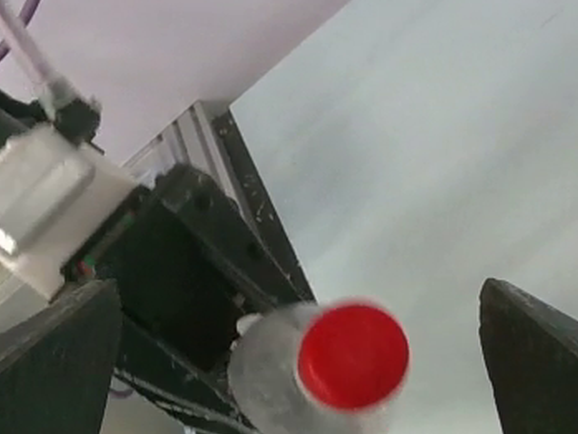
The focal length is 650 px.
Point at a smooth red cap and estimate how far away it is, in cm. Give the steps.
Position in the image: (353, 360)
Edges: (298, 356), (408, 356)
Span in the image = 408 - 298 = 110 px
Real span: about 3.1 cm
Distance = focal length * real span / span in the image = 650 * 3.1 / 110 = 18.3 cm
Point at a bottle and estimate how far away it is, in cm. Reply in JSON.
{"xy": [317, 373], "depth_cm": 18.1}
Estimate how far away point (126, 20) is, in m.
0.77
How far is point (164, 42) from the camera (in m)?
0.80
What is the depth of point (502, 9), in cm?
62.0
